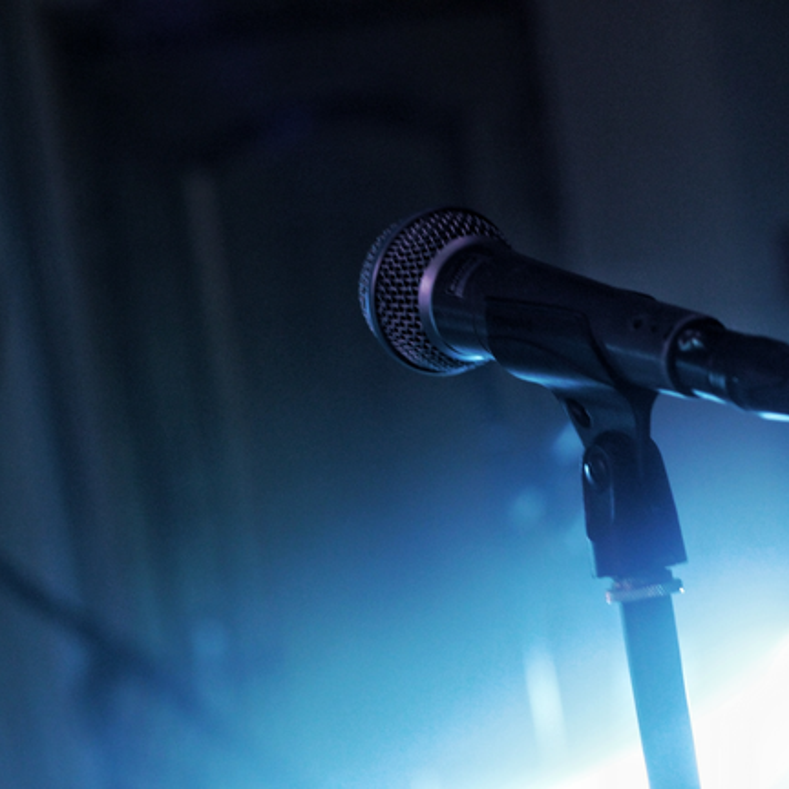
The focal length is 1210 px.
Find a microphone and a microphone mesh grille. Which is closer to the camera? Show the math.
Microphone: at (563, 326), depth ≈ 35.4 cm
Microphone mesh grille: at (404, 282), depth ≈ 40.0 cm
Compare the depths: 35.4 < 40.0
Answer: microphone
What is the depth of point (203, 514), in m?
0.556
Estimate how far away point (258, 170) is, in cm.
55.0
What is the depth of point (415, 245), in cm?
39.9
